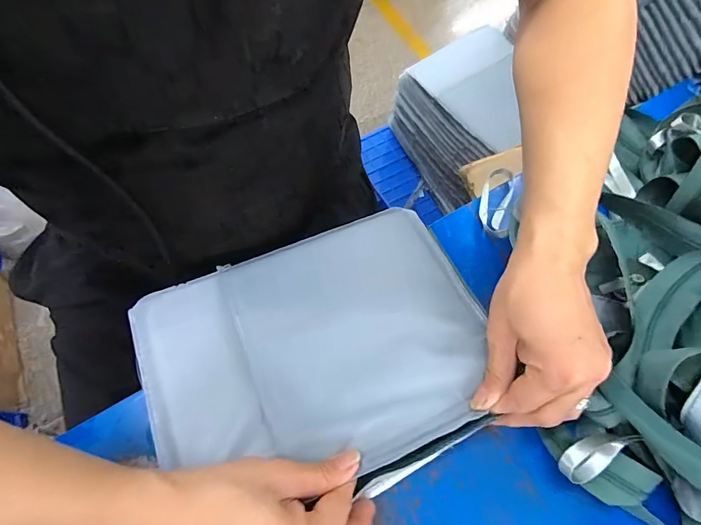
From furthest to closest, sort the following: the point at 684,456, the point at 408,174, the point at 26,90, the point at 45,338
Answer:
the point at 45,338
the point at 408,174
the point at 684,456
the point at 26,90

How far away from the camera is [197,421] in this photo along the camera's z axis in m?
0.317

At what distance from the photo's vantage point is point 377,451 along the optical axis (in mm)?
311

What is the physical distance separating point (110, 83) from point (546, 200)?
28.1cm

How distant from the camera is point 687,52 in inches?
21.52

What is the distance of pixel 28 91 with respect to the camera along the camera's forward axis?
0.202 meters

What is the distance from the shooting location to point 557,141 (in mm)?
291

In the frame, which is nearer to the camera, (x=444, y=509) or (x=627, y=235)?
(x=444, y=509)

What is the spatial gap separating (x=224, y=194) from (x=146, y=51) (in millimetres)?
149

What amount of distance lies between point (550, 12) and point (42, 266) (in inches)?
21.59

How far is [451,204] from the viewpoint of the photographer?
0.796m

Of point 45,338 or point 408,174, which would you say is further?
point 45,338

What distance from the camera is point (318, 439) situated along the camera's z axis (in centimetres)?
31.6

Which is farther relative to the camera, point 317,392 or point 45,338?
point 45,338

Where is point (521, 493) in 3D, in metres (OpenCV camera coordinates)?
(0.148, 0.200, 0.338)

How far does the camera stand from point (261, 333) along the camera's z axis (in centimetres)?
35.2

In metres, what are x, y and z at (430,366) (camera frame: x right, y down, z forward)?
(0.069, 0.090, 0.337)

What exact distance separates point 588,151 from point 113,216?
0.365 m

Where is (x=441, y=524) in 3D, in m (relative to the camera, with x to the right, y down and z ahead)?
(0.076, 0.221, 0.329)

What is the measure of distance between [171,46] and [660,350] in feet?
1.405

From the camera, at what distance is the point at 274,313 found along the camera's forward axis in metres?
0.364

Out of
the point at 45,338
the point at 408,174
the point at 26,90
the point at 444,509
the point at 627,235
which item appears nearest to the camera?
the point at 26,90

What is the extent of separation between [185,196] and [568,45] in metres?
0.313
